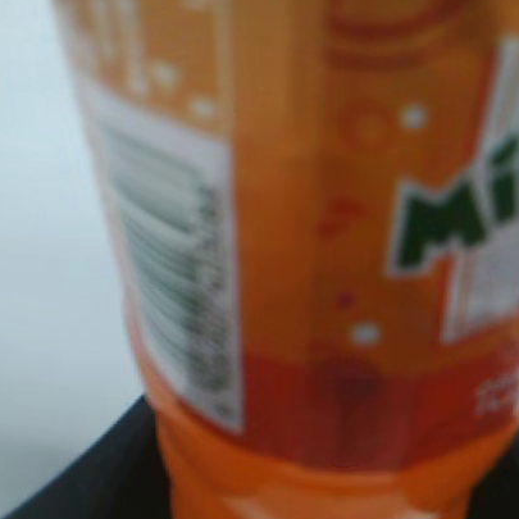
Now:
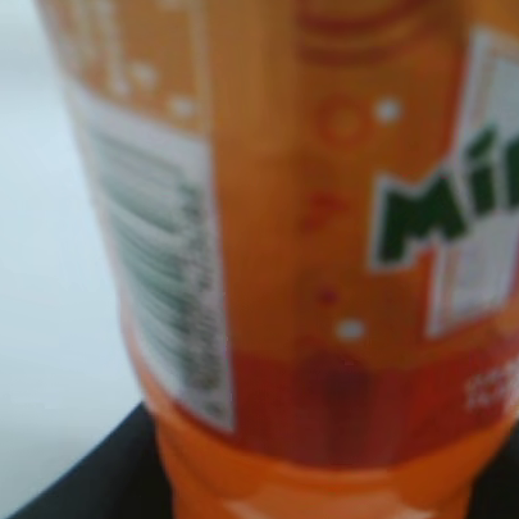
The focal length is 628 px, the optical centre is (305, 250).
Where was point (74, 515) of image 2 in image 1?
on the gripper
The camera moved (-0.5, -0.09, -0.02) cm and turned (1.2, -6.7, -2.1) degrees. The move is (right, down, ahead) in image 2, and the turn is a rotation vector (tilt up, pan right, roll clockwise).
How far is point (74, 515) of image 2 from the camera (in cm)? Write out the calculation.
Match in image 1: it moves with the camera, so can't triangulate
Estimated depth ≈ 7.8 cm
